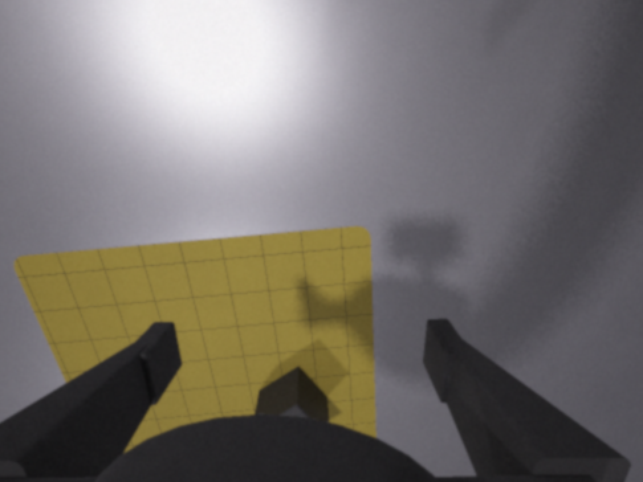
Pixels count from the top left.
farther target (the spot at pixel (183, 360), the spot at pixel (337, 41)):
the spot at pixel (183, 360)
the cube seen at (293, 397) camera range:
28 cm
the spot at pixel (102, 404) or the spot at pixel (84, 290) nearer camera:
the spot at pixel (102, 404)
the spot at pixel (253, 338) z distance from camera:
30 cm
the spot at pixel (415, 339) distance to camera:
31 cm
the spot at pixel (178, 90) z-depth:
24 cm
d(the spot at pixel (183, 360), the cube seen at (293, 397)):
12 cm
